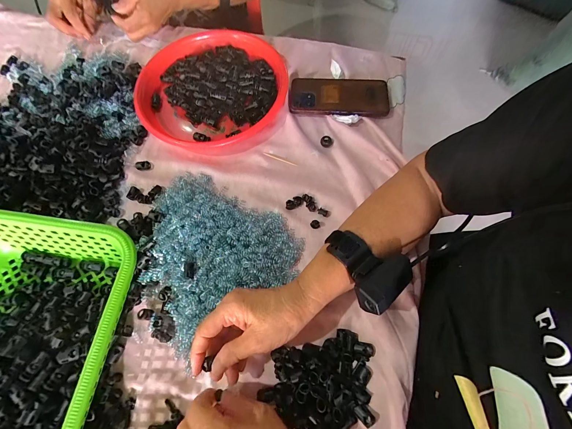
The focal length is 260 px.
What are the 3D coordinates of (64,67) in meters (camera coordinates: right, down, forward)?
(-0.419, -0.277, 0.488)

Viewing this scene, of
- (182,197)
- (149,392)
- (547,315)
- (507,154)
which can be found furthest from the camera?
(182,197)

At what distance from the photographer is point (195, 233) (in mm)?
343

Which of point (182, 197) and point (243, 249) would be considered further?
point (182, 197)

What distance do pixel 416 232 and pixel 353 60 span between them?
0.351 m

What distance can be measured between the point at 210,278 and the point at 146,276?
0.088 meters

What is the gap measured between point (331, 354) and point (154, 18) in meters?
0.641

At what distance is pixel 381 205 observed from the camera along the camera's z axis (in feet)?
1.013

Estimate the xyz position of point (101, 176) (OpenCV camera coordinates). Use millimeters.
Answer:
(-281, -58, 394)

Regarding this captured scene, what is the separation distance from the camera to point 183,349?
0.314 m

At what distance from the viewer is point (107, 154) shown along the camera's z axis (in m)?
0.408

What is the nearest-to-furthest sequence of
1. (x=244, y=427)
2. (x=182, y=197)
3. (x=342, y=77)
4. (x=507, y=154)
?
(x=244, y=427), (x=507, y=154), (x=182, y=197), (x=342, y=77)

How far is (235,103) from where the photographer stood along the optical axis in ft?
1.422

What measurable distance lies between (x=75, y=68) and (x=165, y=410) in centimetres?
58.9

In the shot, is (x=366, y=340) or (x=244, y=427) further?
(x=366, y=340)

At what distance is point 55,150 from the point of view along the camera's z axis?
0.375 m

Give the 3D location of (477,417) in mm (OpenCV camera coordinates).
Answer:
(166, 177, 224)

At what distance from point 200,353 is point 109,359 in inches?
5.38

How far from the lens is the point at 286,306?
0.262 metres

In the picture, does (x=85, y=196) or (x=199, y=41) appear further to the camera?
(x=199, y=41)

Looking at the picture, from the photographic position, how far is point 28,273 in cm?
32.5

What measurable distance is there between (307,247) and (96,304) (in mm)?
273

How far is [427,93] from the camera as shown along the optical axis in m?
1.223
